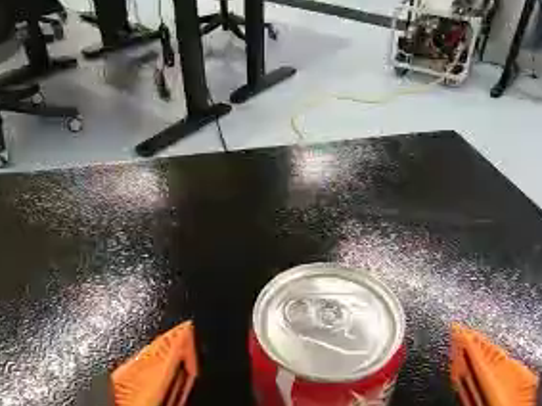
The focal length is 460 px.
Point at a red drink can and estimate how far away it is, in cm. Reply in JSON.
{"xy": [326, 343], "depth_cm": 15.6}
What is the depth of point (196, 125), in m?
2.087
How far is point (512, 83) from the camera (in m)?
2.864
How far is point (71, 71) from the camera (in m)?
2.496
